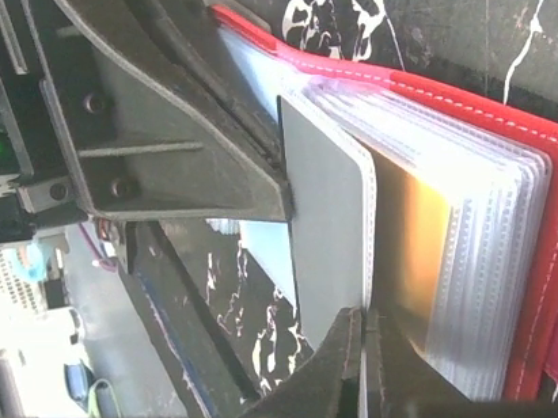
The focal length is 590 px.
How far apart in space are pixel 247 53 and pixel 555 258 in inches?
4.61

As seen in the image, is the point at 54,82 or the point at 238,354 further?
the point at 238,354

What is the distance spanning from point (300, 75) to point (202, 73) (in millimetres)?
35

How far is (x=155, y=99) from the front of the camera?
19.6cm

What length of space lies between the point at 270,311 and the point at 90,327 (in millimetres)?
679

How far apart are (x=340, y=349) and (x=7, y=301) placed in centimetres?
112.3

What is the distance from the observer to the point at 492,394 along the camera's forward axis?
13.5cm

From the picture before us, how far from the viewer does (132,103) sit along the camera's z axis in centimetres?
20.5

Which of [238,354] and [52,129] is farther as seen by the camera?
[238,354]

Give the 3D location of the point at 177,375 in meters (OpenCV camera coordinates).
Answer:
(-0.081, 0.135, 0.487)

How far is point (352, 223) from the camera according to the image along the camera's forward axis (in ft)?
0.45

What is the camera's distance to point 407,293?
0.433ft

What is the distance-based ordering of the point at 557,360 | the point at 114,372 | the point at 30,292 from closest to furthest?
the point at 557,360, the point at 114,372, the point at 30,292

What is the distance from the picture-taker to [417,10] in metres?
0.16

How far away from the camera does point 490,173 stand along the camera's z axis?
0.11 m

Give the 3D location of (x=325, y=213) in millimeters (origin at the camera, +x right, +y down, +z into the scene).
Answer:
(12, 1, 154)

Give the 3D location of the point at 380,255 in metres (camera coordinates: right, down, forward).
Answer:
(0.025, 0.011, 0.139)

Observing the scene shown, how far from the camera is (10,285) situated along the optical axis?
1107 mm

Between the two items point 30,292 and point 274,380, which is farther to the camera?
point 30,292

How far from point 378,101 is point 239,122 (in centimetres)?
5.1

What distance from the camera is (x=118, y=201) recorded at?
217 mm

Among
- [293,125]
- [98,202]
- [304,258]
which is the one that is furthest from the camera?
[98,202]
